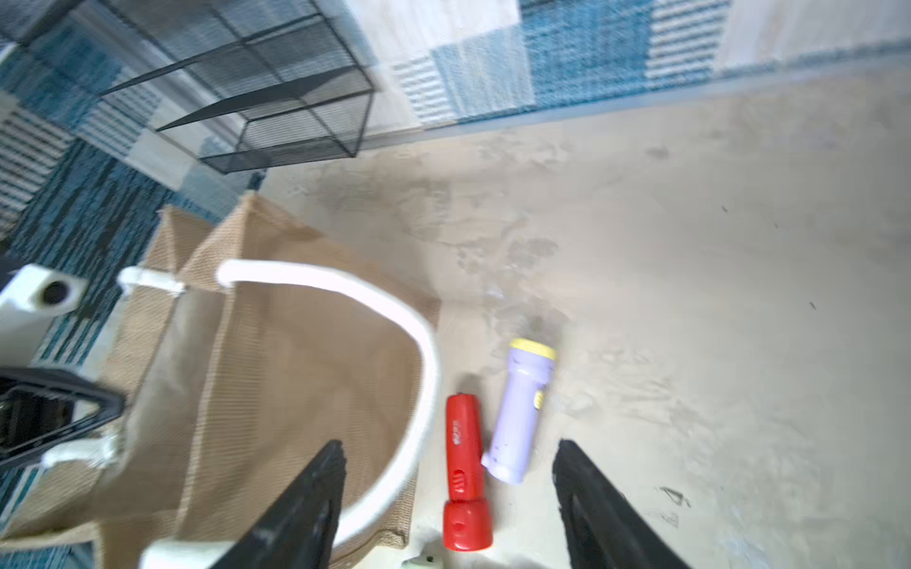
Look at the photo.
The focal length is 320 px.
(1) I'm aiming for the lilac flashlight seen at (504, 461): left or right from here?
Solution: Right
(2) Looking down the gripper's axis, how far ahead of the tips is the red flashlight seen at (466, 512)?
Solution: About 104 mm
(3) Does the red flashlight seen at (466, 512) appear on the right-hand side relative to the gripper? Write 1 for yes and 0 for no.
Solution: 1
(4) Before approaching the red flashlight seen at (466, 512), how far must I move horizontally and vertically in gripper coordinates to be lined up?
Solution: 13 mm to the right, then 206 mm down
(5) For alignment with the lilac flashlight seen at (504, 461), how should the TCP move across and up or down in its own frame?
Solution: 47 mm to the right, then 175 mm down
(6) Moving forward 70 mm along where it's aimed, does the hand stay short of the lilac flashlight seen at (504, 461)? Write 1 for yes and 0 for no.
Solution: 1
